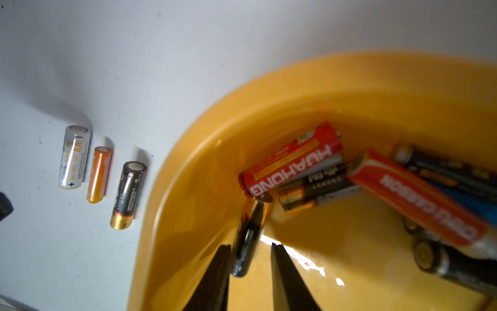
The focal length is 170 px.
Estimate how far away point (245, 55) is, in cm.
9.5
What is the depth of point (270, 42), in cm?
9.1
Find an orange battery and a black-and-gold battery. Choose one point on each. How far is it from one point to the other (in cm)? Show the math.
Orange battery: pixel (102, 153), depth ≈ 12.7 cm
Black-and-gold battery: pixel (133, 169), depth ≈ 12.1 cm
Difference in the image plane ≈ 2.9 cm
Depth difference = 12.7 - 12.1 = 0.6 cm
Distance = √(difference in the image plane² + depth difference²) = √(2.9² + 0.6²) = 3.0 cm
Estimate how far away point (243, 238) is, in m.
0.098
